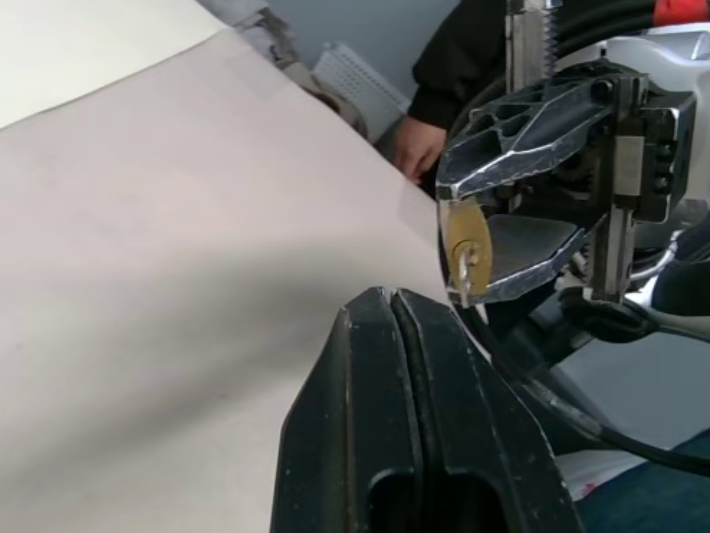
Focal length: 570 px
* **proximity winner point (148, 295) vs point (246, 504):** point (246, 504)
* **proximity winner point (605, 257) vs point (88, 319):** point (605, 257)
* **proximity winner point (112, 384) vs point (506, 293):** point (506, 293)
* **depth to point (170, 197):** 36.2 centimeters
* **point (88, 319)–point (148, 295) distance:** 3.9 centimeters
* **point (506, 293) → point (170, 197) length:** 26.9 centimeters
